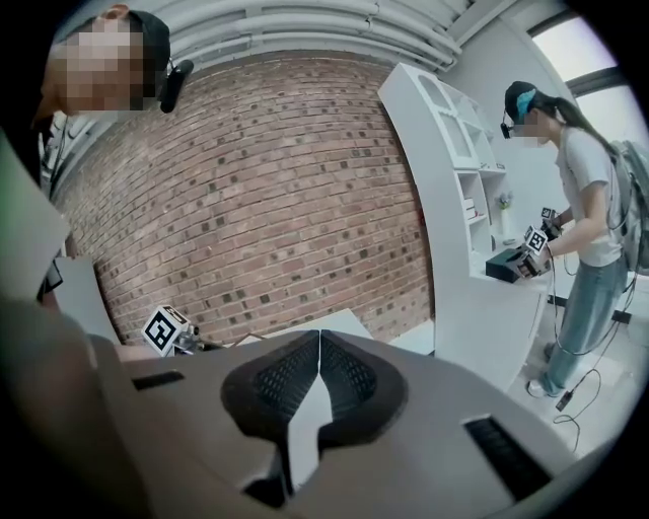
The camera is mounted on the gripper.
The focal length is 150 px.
Can you see a brick wall? -> Yep.
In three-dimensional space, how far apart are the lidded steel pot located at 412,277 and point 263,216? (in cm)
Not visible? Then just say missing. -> missing
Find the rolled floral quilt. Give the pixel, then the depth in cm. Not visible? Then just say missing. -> missing
